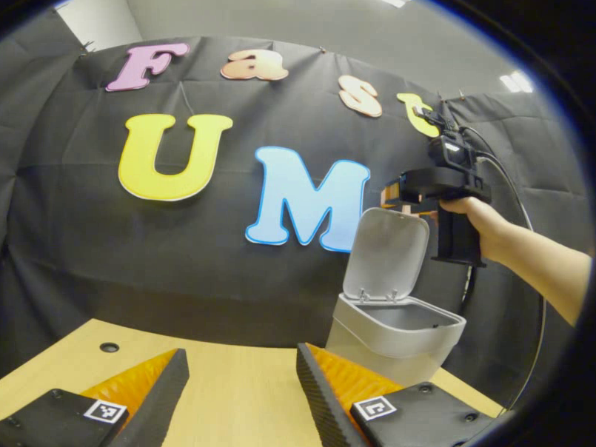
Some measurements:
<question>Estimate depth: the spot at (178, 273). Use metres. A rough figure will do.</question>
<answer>0.57 metres</answer>
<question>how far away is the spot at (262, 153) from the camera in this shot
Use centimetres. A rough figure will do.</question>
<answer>65 centimetres</answer>
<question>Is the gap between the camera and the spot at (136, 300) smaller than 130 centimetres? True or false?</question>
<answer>True</answer>
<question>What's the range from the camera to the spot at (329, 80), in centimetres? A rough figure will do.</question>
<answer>76 centimetres</answer>
